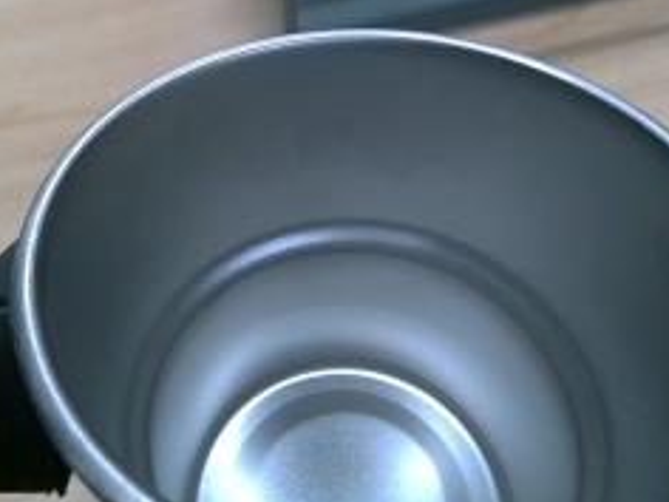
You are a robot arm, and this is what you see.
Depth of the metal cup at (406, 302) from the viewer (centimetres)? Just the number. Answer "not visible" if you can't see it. 11.8
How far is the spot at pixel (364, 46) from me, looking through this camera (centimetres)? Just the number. 9.4
